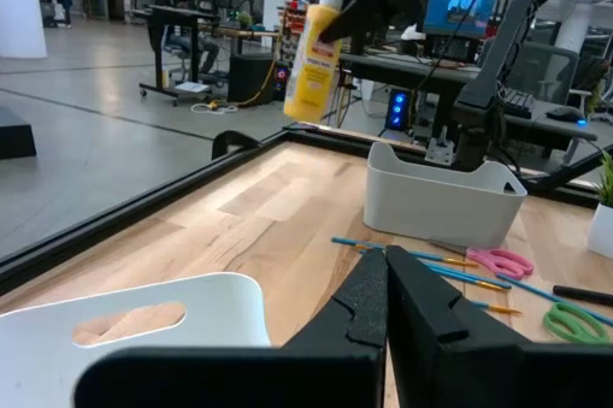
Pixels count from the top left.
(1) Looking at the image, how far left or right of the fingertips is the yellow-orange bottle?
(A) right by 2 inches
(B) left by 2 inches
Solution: (B) left by 2 inches
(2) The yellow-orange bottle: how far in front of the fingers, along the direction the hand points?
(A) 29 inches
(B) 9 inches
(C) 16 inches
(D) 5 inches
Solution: (C) 16 inches
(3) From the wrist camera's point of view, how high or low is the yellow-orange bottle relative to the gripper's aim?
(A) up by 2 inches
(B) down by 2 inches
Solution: (A) up by 2 inches
